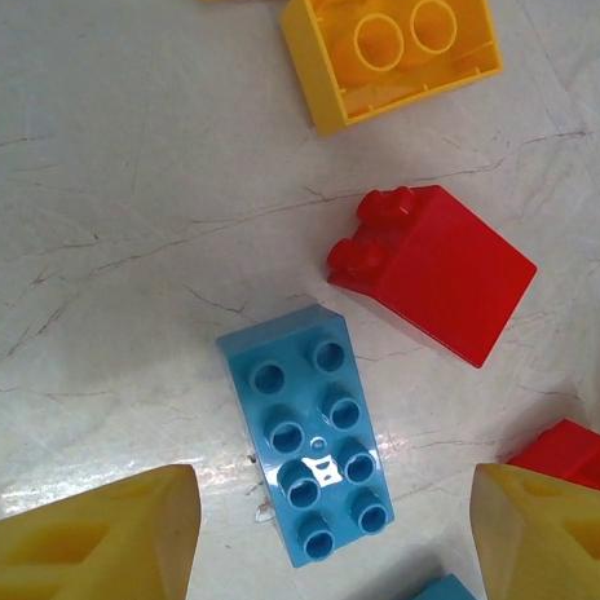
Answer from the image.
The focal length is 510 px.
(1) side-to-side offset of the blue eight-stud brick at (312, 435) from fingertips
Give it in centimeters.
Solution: left: 0.5
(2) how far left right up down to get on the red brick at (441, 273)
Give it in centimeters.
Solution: right: 2.6 and up: 2.4
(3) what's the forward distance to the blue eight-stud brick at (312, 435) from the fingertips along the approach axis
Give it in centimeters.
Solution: 3.5
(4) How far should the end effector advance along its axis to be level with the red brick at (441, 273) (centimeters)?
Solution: 4.6
